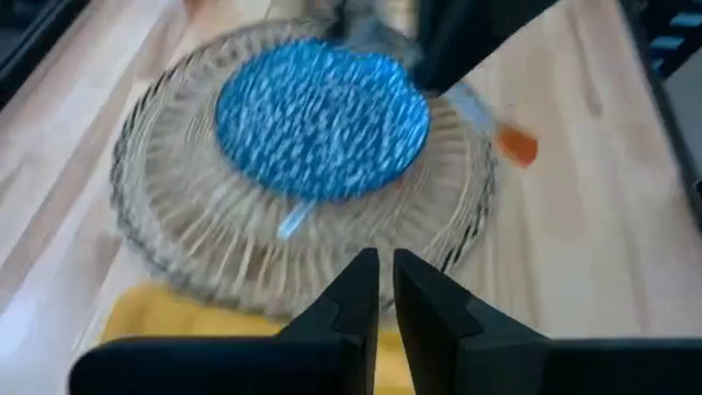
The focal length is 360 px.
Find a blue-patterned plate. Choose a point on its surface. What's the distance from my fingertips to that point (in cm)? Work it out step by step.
Where the fingertips would meet: at (387, 263), depth ≈ 11.0 cm
Blue-patterned plate: at (323, 114), depth ≈ 36.5 cm
Forward = object depth − fingertip depth = 36.5 − 11.0 = 25.5 cm
Right of the fingertips ≈ -4.2 cm
Down from the fingertips ≈ -10.7 cm
Straight-line distance = √(forward² + right² + down²) = √(25.5² + (-4.2)² + (-10.7)²) = 28.0 cm
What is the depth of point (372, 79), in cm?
38.8
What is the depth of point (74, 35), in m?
0.432
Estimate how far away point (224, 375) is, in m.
0.035
